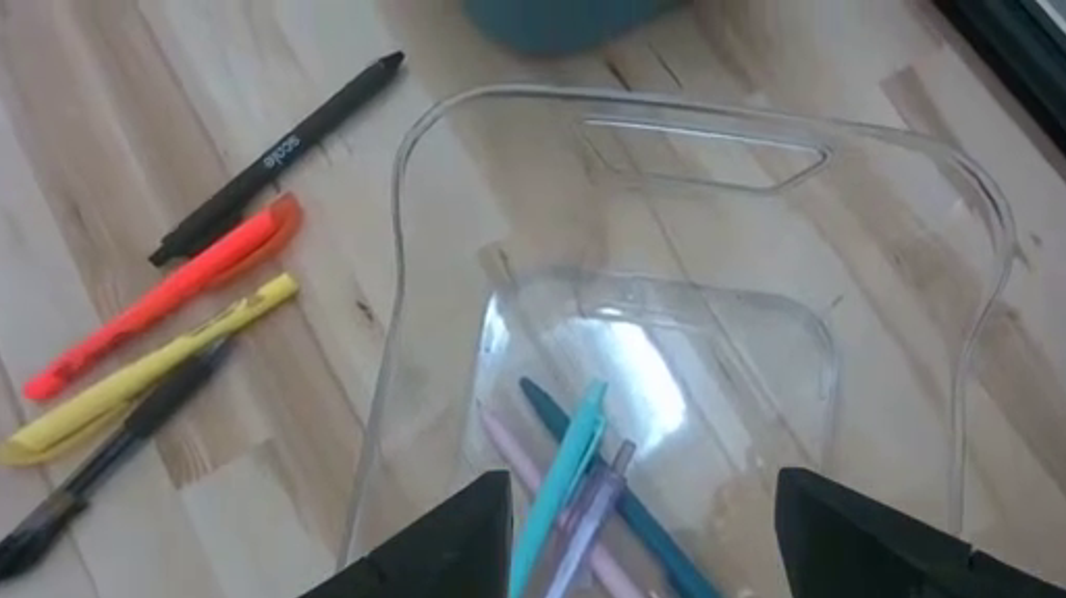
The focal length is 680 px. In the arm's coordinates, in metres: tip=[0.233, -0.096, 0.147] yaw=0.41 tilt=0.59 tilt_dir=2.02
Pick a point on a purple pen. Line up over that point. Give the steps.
Purple pen: pixel (603, 488)
Spot straight below the gripper: (616, 518)
Error right in the picture ≈ -0.005 m
Error up in the picture ≈ 0.011 m
Picture right, in the arm's axes = (cos(yaw), sin(yaw)) = (cos(0.41), sin(0.41)) = (0.917, 0.399)
Picture up, in the arm's axes = (-sin(yaw), cos(yaw)) = (-0.399, 0.917)
Move = error right × picture right + error up × picture up = -0.005 × (0.917, 0.399) + 0.011 × (-0.399, 0.917) = (-0.009, 0.008) m
Goal = tip + move = (0.233, -0.096) + (-0.009, 0.008) = (0.224, -0.088) m
Length of the move = √((-0.009)² + 0.008²) = 0.012 m
Already lined up (within 0.02 m)? 0.012 < 0.02, so yes
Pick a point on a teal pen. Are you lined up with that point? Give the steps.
Teal pen: pixel (580, 445)
Spot straight below the gripper: (616, 518)
Error right in the picture ≈ -0.014 m
Error up in the picture ≈ 0.026 m
Picture right, in the arm's axes = (cos(yaw), sin(yaw)) = (cos(0.41), sin(0.41)) = (0.917, 0.399)
Picture up, in the arm's axes = (-sin(yaw), cos(yaw)) = (-0.399, 0.917)
Move = error right × picture right + error up × picture up = -0.014 × (0.917, 0.399) + 0.026 × (-0.399, 0.917) = (-0.023, 0.018) m
Goal = tip + move = (0.233, -0.096) + (-0.023, 0.018) = (0.210, -0.078) m
Length of the move = √((-0.023)² + 0.018²) = 0.029 m
Lined up (within 0.02 m)? 0.029 ≥ 0.02, so no
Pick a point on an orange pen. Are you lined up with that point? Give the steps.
Orange pen: pixel (256, 239)
Spot straight below the gripper: (616, 518)
Error right in the picture ≈ -0.155 m
Error up in the picture ≈ 0.117 m
Picture right, in the arm's axes = (cos(yaw), sin(yaw)) = (cos(0.41), sin(0.41)) = (0.917, 0.399)
Picture up, in the arm's axes = (-sin(yaw), cos(yaw)) = (-0.399, 0.917)
Move = error right × picture right + error up × picture up = -0.155 × (0.917, 0.399) + 0.117 × (-0.399, 0.917) = (-0.189, 0.045) m
Goal = tip + move = (0.233, -0.096) + (-0.189, 0.045) = (0.044, -0.051) m
Length of the move = √((-0.189)² + 0.045²) = 0.194 m
Lined up (within 0.02 m)? 0.194 ≥ 0.02, so no
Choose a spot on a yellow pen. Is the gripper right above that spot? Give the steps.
Yellow pen: pixel (94, 408)
Spot straight below the gripper: (616, 518)
Error right in the picture ≈ -0.213 m
Error up in the picture ≈ 0.042 m
Picture right, in the arm's axes = (cos(yaw), sin(yaw)) = (cos(0.41), sin(0.41)) = (0.917, 0.399)
Picture up, in the arm's axes = (-sin(yaw), cos(yaw)) = (-0.399, 0.917)
Move = error right × picture right + error up × picture up = -0.213 × (0.917, 0.399) + 0.042 × (-0.399, 0.917) = (-0.212, -0.046) m
Goal = tip + move = (0.233, -0.096) + (-0.212, -0.046) = (0.021, -0.142) m
Length of the move = √((-0.212)² + (-0.046)²) = 0.217 m
Lined up (within 0.02 m)? 0.217 ≥ 0.02, so no
